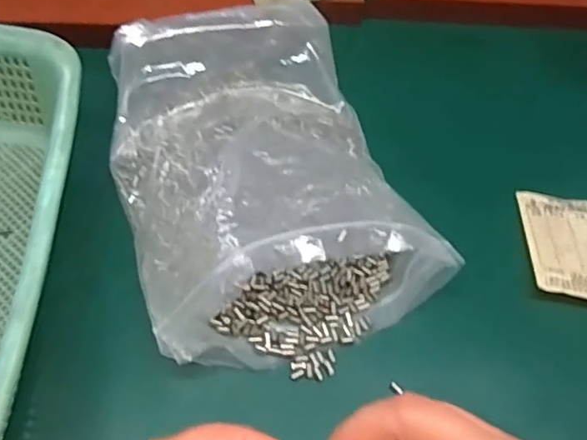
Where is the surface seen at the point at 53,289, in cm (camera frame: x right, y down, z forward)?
(-13.6, 3.9, 33.0)

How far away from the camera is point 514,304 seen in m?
0.376

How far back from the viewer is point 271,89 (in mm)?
437

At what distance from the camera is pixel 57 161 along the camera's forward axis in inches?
11.96

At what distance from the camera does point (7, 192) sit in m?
0.378

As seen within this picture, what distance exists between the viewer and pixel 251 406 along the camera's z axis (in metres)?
0.336

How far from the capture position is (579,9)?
552 mm

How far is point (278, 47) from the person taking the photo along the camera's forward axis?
426 mm

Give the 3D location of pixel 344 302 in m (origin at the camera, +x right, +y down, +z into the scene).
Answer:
(0.030, 0.049, 0.357)

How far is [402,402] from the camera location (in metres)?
0.230

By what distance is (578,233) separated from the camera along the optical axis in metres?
0.400

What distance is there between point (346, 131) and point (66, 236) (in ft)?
0.678

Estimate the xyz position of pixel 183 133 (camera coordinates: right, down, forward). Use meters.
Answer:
(-0.076, -0.060, 0.399)

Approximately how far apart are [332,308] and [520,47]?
35.9 centimetres

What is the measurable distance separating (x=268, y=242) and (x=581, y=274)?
20.9 cm
